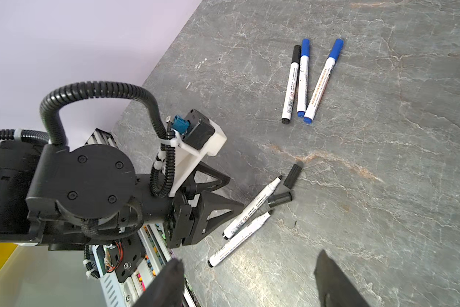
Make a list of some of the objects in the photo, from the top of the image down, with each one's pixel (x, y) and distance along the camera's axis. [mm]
white marker: [303, 74], 405 mm
white marker: [289, 103], 402 mm
white marker: [308, 117], 375 mm
black marker cap: [294, 174], 358 mm
black marker cap: [275, 200], 356 mm

